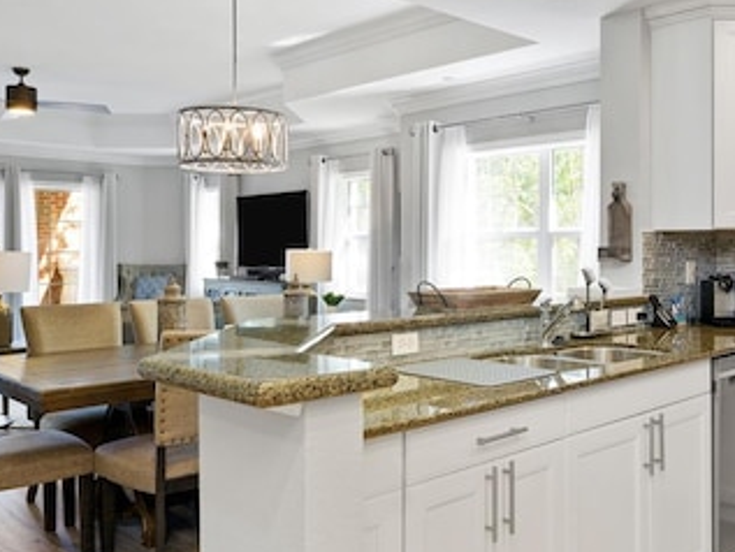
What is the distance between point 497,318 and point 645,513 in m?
0.89

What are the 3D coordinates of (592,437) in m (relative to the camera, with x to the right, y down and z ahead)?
(0.68, 0.49, 2.21)

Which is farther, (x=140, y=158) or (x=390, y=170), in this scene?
(x=140, y=158)

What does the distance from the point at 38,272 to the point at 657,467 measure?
839 cm

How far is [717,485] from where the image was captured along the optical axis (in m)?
2.75

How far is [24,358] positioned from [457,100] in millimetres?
3310

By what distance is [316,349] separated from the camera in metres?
2.34

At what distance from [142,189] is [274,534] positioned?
8935 mm

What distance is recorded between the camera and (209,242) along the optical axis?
9380 mm

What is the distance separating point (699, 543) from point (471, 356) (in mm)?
1109

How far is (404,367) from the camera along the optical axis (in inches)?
99.2

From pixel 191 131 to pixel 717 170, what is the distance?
9.37 ft

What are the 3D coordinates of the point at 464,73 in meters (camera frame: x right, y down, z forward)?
(0.65, -1.33, 4.85)

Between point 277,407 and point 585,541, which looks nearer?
point 277,407

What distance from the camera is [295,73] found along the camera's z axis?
225 inches

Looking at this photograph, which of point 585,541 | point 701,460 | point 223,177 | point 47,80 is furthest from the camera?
point 223,177

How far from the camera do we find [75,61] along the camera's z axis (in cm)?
607

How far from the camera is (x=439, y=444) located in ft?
5.88

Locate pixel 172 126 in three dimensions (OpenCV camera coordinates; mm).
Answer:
(-2095, -1653, 8589)

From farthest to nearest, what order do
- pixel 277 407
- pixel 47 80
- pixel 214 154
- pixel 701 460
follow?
pixel 47 80, pixel 214 154, pixel 701 460, pixel 277 407

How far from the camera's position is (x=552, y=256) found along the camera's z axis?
515 cm

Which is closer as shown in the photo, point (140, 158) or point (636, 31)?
point (636, 31)

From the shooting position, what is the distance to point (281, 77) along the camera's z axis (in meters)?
6.18
